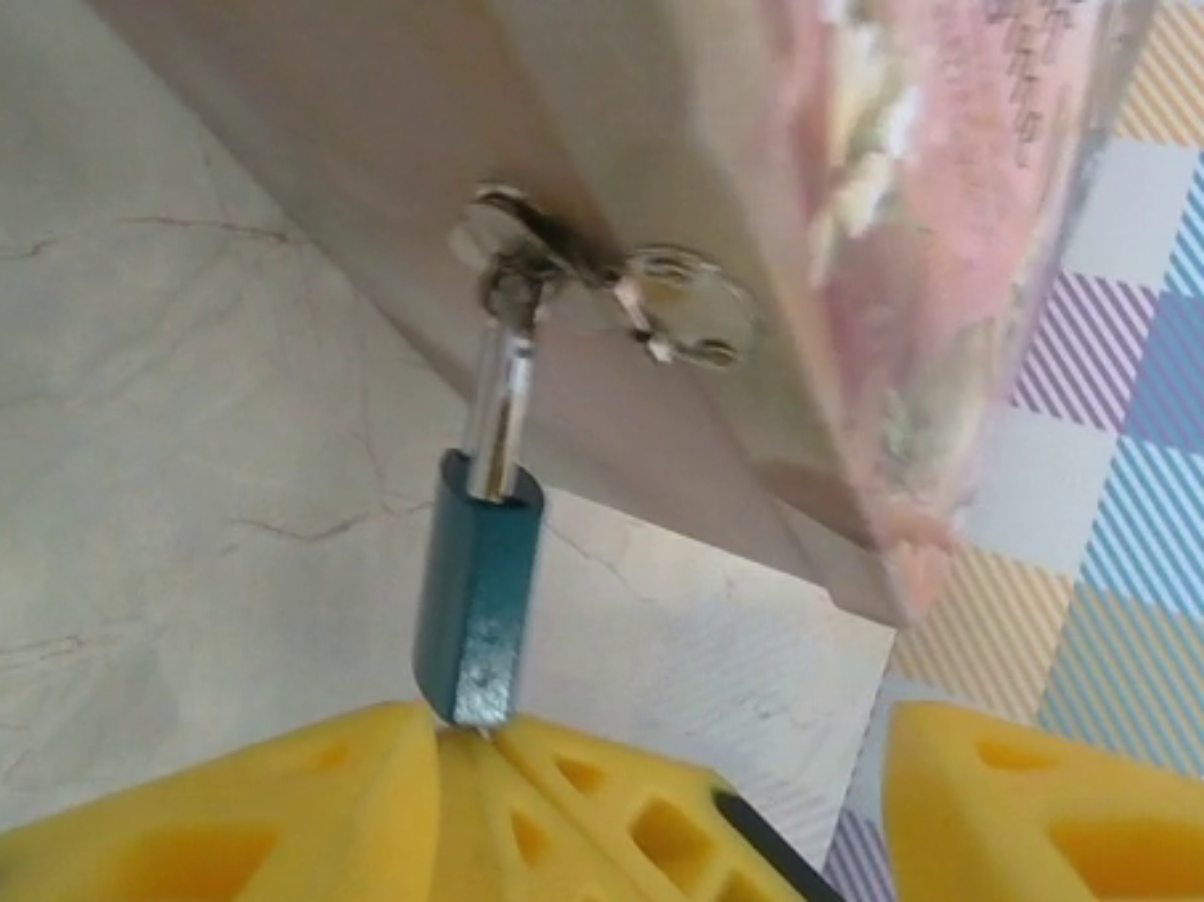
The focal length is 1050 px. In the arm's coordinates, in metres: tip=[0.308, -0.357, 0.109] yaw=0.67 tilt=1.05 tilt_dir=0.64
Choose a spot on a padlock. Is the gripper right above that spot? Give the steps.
Padlock: pixel (478, 584)
Going straight down, the gripper lands at: (49, 485)
Gap right in the image ≈ 0.008 m
Gap up in the image ≈ 0.004 m
Image right, in the arm's axes = (cos(yaw), sin(yaw)) = (cos(0.67), sin(0.67)) = (0.784, 0.621)
Image up, in the arm's axes = (-sin(yaw), cos(yaw)) = (-0.621, 0.784)
Move = gap right × image right + gap up × image up = 0.008 × (0.784, 0.621) + 0.004 × (-0.621, 0.784) = (0.004, 0.008) m
New position = tip + move = (0.308, -0.357) + (0.004, 0.008) = (0.312, -0.349) m
Length of the move = √(0.004² + 0.008²) = 0.009 m
Lined up (within 0.02 m)? 0.009 < 0.02, so yes
